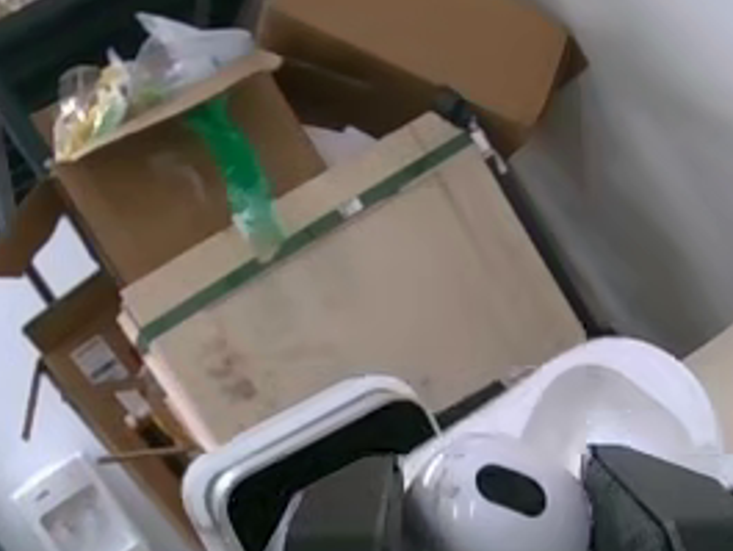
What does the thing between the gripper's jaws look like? A glossy white rounded piece with a black oval
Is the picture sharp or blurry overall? Blurry
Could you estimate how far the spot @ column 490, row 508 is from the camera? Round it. Around 9 cm.
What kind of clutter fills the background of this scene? Cardboard boxes and packaging
